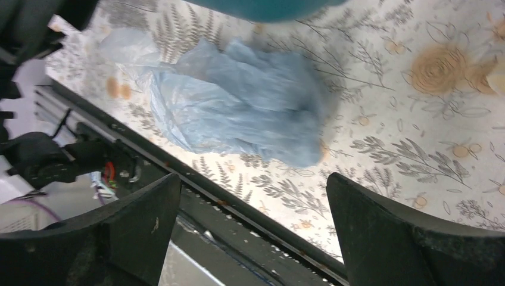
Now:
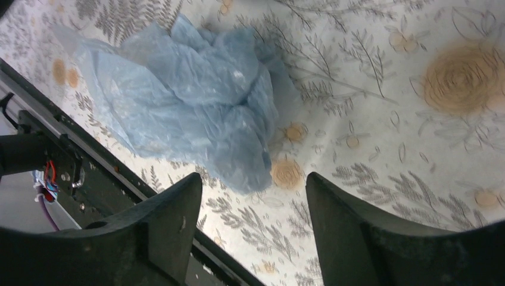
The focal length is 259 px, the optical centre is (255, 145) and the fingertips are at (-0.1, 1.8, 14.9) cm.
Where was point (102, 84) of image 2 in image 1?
[165, 97]
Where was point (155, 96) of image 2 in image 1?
[226, 105]
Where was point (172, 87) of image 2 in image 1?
[242, 97]
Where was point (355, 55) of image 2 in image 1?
[361, 58]
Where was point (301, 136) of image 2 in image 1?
[324, 121]
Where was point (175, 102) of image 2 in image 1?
[245, 109]
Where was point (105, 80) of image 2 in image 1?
[169, 94]
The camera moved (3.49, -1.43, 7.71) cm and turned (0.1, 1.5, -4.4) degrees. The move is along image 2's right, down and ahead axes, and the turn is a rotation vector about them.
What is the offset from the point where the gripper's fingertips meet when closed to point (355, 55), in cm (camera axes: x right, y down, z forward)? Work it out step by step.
Match in image 1: (361, 58)
Lens distortion: small
Without the rotation = (361, 58) rotated by (-0.1, -1.5, 4.4) degrees = (359, 67)
Shift in y = 67 - 55 = 12 px
Pixels from centre = 67 - 145 = -78 px
Depth = (focal length * move down - pixels from centre * move ahead) / shift = (259 * (-1.43) - (-78) * 7.71) / 12 = (-370.37 - (-601.38)) / 12 = 231.01 / 12 = 19.3 cm
Right of the camera ≈ 7.5 cm
Down from the camera ≈ -6.8 cm
From the fingertips = (right, down, depth) - fingertips = (7.5, -6.8, 19.3) - (-0.1, 1.8, 14.9) = (7.6, -8.6, 4.4) cm
Between the fingers? no
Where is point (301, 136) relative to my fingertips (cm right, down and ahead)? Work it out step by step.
Match in image 1: (324, 121)
Lens distortion: small, but the point shifts too little to triangulate reliably
Estimated depth ≈ 22.0 cm
Right of the camera = (x - centre x) * depth / focal length = (301 - 255) * 22.0 / 259 = 3.9 cm
Down from the camera = (y - centre y) * depth / focal length = (136 - 145) * 22.0 / 259 = -0.8 cm
From the fingertips = (right, down, depth) - fingertips = (3.9, -0.8, 22.0) - (-0.1, 1.8, 14.9) = (4.0, -2.6, 7.1) cm
Between the fingers? no
